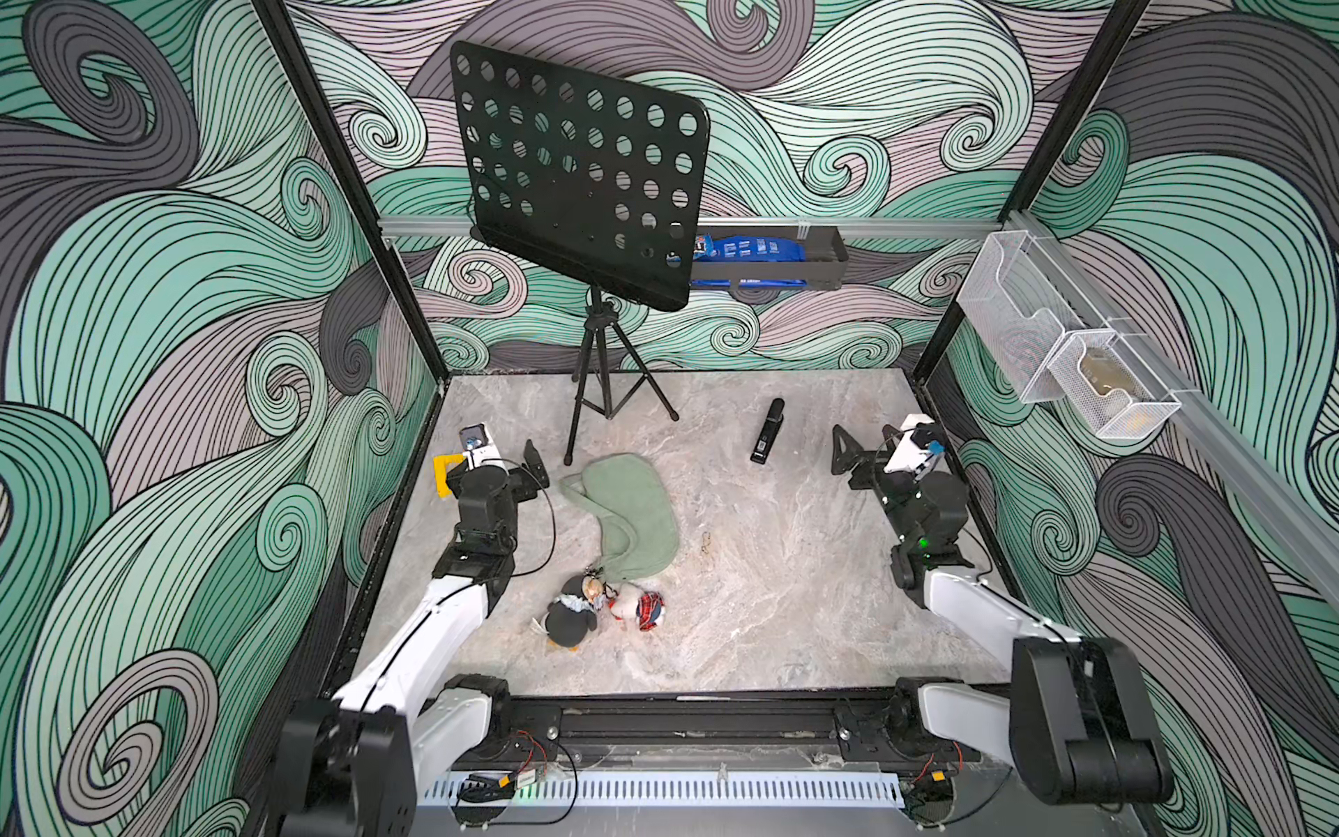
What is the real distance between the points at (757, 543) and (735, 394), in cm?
38.7
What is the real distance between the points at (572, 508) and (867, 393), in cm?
72.1
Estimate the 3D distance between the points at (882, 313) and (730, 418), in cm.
41.5
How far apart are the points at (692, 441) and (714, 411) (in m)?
0.10
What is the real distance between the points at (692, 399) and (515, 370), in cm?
44.9
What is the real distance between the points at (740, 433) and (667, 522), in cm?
28.1
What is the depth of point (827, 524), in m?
0.98
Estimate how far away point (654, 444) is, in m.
1.10
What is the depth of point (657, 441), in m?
1.11
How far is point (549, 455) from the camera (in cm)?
108.4
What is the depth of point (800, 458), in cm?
107.4
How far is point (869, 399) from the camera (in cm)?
119.1
